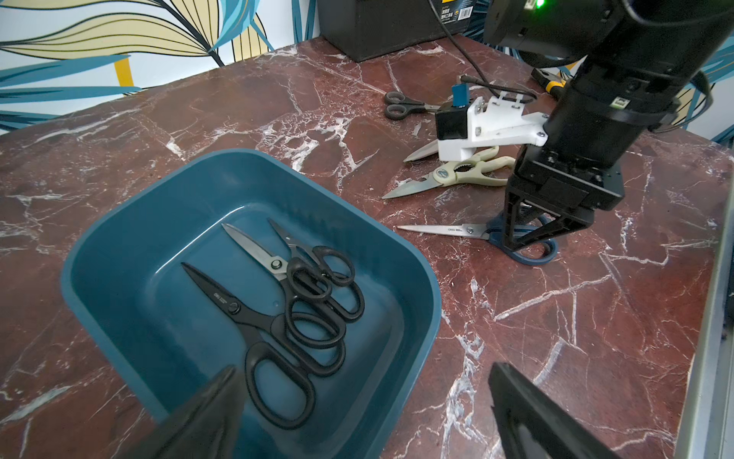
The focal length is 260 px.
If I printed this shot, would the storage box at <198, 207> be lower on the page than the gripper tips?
No.

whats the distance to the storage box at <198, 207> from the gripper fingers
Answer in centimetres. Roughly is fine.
Measured at the fingertips, my distance to the storage box at <198, 207> is 24 cm.

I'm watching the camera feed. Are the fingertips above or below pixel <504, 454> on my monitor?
The fingertips appear above pixel <504, 454> in the photo.

